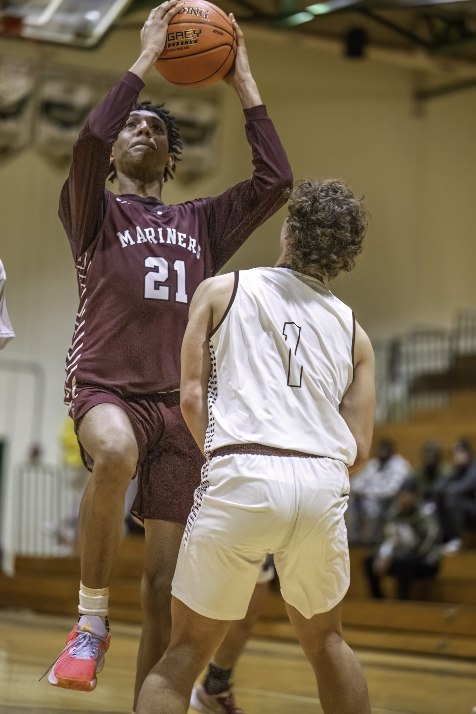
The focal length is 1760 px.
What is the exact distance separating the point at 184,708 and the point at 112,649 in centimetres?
985

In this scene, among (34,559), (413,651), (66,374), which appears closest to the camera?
(66,374)

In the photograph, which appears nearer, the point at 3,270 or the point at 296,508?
the point at 296,508

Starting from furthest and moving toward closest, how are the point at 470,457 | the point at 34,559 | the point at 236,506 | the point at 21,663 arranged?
the point at 34,559, the point at 470,457, the point at 21,663, the point at 236,506

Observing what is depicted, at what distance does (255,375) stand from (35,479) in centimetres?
2439

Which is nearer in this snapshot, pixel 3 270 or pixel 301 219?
pixel 301 219

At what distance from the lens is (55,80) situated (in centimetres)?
2617

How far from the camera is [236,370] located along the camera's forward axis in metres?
5.31

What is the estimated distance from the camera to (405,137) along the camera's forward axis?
32.8m

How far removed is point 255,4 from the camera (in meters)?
28.7

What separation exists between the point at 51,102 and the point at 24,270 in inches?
163

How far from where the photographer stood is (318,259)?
5.68m

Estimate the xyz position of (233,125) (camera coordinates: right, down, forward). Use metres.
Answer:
(-0.07, -3.89, 29.52)

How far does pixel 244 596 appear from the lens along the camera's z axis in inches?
202

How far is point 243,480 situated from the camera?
5086 mm

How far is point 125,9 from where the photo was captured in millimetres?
24016

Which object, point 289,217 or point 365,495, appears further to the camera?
point 365,495

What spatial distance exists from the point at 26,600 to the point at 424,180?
13.4m

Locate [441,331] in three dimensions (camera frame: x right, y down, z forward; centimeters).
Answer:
(376, -47, 3256)

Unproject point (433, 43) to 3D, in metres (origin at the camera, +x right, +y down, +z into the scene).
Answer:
(3.25, -5.21, 29.27)

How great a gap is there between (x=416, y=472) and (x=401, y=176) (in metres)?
10.2

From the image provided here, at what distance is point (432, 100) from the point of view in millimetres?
33094

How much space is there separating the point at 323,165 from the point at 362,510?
8.30 m
